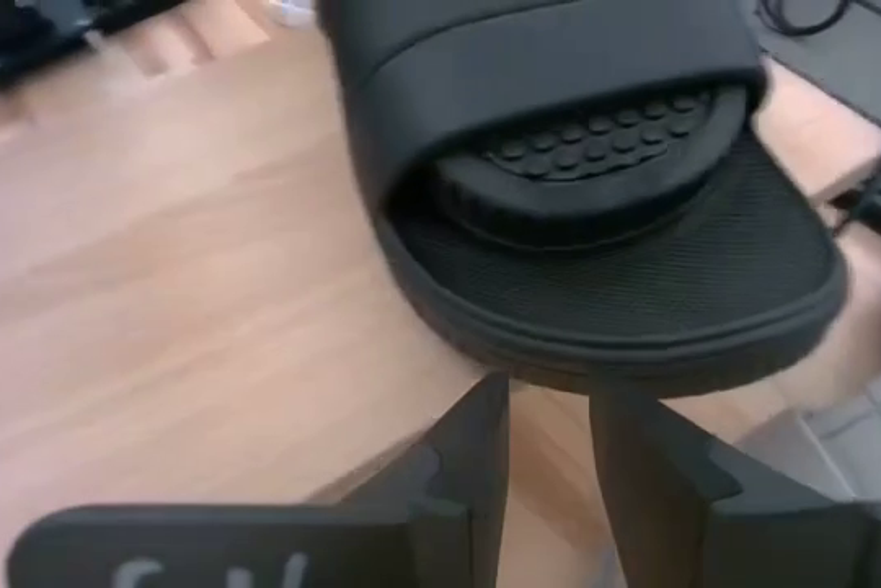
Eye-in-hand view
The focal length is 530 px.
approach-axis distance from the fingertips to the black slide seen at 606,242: 3 centimeters
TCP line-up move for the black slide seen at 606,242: Right by 1 centimeter; up by 2 centimeters
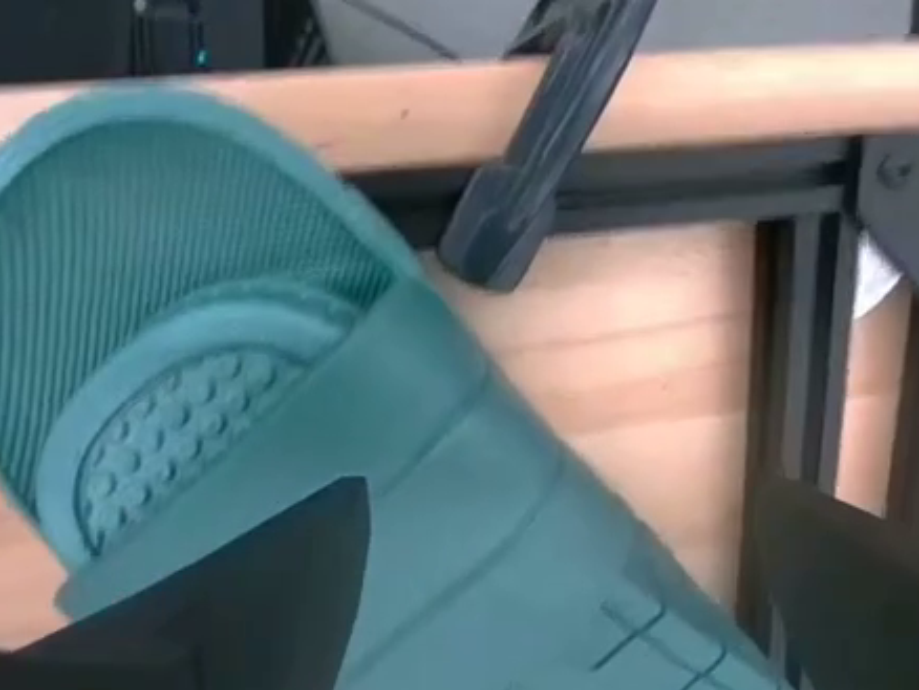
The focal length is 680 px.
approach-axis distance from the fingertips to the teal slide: 3 centimeters
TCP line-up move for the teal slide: Left by 7 centimeters; up by 1 centimeter
